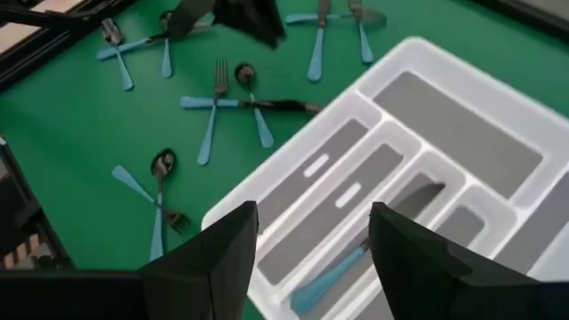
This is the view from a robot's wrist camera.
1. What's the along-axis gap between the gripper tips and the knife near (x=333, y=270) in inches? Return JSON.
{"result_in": 6.7}
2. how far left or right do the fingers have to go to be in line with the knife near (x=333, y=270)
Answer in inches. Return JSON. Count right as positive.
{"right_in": 1.8}
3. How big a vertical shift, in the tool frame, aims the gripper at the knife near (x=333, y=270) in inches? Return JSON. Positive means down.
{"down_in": 7.1}
